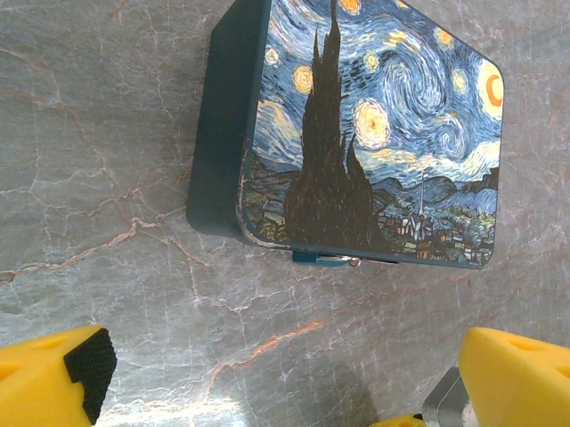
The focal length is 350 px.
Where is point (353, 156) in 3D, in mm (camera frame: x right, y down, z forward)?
(32, -26, 154)

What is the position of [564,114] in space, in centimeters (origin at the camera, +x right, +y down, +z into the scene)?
(36.2, -12.8, 44.3)

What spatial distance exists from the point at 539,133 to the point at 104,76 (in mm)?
457

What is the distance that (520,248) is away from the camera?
381 mm

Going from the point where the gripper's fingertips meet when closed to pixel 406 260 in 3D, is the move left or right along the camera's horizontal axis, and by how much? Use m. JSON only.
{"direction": "right", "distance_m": 0.061}

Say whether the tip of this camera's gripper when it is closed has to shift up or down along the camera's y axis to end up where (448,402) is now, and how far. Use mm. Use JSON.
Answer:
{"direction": "down", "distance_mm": 55}

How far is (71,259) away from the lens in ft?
0.532

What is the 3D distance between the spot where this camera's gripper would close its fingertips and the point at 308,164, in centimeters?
7.4

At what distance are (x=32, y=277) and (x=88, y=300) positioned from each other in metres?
0.026

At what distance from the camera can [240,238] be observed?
136mm

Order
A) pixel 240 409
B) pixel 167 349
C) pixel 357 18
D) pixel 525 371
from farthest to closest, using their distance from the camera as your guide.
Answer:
pixel 240 409, pixel 167 349, pixel 357 18, pixel 525 371

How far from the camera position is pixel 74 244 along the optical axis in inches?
6.41

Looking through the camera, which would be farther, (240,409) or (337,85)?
(240,409)

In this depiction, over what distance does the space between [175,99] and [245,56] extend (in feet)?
0.208

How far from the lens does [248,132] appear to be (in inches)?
5.04

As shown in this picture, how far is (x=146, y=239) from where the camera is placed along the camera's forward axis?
0.589 ft

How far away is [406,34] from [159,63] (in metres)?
0.127

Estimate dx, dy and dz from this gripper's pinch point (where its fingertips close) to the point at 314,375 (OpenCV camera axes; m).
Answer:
(0.022, 0.074, 0.140)

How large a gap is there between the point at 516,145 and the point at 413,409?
29.4cm

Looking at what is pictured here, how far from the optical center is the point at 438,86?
0.186 metres

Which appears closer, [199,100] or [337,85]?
[337,85]

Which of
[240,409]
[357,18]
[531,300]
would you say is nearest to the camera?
[357,18]

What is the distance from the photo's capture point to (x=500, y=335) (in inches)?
3.27

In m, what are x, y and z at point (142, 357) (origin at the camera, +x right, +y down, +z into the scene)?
(-0.070, 0.073, 0.178)

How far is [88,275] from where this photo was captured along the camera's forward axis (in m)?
0.166

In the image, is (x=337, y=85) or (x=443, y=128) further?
(x=443, y=128)

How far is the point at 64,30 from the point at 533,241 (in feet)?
1.545
